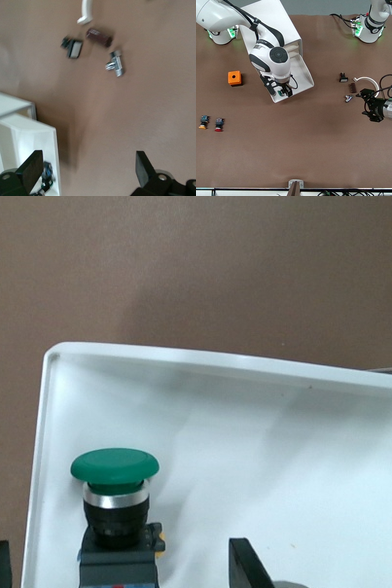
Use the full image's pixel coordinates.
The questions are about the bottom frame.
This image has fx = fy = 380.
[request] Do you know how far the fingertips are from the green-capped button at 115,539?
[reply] 0.2 in
